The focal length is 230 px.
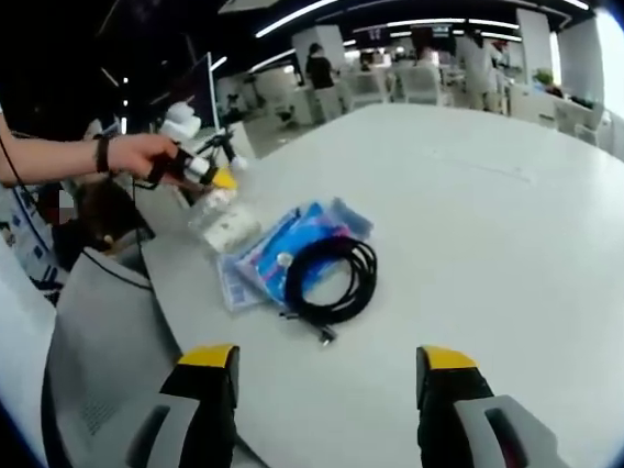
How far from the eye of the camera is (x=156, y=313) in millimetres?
330

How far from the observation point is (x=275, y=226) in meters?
0.343

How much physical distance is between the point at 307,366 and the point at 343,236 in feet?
0.515

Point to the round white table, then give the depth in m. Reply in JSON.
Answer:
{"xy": [487, 227], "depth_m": 0.255}

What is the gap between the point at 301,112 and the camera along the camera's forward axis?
3.847 meters

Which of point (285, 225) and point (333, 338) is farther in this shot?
point (285, 225)

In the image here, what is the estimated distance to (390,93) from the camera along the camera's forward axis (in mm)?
2388

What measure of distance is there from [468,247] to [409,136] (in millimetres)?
444

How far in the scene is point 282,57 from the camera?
12.224 feet

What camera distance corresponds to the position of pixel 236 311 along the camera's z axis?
272mm

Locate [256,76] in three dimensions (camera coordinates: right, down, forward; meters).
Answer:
(-1.173, -3.240, 3.890)

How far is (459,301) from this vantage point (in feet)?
0.647

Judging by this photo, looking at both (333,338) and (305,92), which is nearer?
(333,338)

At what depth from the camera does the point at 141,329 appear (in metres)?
0.265

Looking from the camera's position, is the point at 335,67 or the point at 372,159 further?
the point at 335,67

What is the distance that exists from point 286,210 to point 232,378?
0.355 m

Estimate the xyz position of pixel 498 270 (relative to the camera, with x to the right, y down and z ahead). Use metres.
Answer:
(0.215, 0.042, 0.204)

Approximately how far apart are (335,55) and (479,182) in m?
4.061
